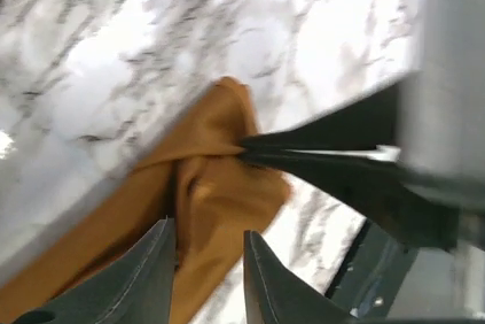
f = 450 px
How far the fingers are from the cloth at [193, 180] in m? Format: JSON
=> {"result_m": 0.065}
